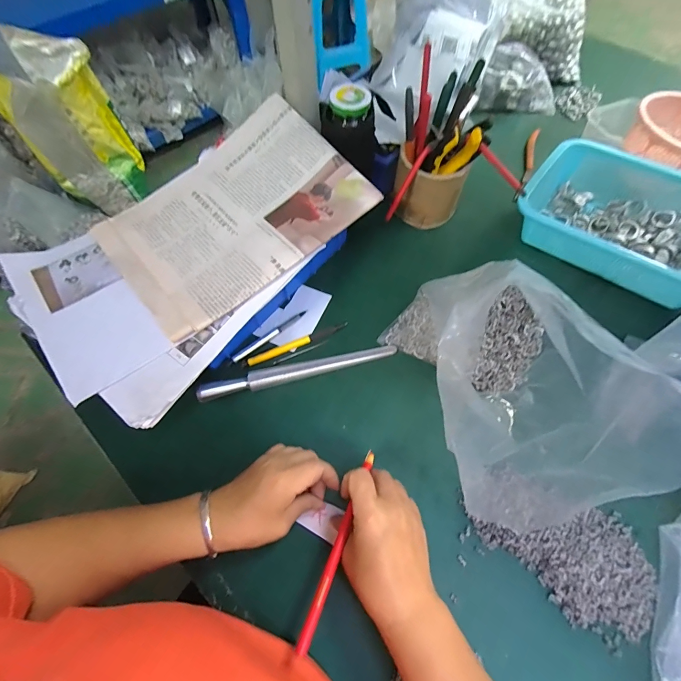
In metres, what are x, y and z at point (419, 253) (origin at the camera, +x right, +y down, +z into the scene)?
(0.118, -0.130, 0.532)

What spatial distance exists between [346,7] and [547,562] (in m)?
2.676

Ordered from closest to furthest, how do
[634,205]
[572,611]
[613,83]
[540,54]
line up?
1. [572,611]
2. [634,205]
3. [540,54]
4. [613,83]

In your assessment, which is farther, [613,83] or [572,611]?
[613,83]

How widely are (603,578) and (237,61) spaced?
214.4cm

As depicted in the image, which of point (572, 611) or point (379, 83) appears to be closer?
point (572, 611)

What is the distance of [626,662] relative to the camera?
312 mm

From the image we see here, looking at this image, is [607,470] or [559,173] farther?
[559,173]

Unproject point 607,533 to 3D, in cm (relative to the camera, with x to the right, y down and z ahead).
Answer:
(26.8, 19.4, 35.7)

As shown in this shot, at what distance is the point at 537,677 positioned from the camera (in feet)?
1.021

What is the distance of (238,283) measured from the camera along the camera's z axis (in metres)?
0.382

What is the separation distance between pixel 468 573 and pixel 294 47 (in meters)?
0.576

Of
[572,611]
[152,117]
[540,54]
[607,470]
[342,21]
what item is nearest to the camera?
[607,470]

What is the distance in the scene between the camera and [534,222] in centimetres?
49.9

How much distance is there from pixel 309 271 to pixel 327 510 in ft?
1.007

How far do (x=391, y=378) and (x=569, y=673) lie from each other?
1.013ft

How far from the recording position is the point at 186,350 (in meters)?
0.360

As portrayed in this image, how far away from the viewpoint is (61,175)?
1416 mm

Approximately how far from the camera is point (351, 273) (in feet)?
1.687

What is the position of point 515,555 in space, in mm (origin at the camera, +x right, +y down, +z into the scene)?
(171, 211, 348)

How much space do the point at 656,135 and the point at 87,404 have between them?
0.794 metres

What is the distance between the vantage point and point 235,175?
17.37 inches

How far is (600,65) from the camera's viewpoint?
2.659 feet
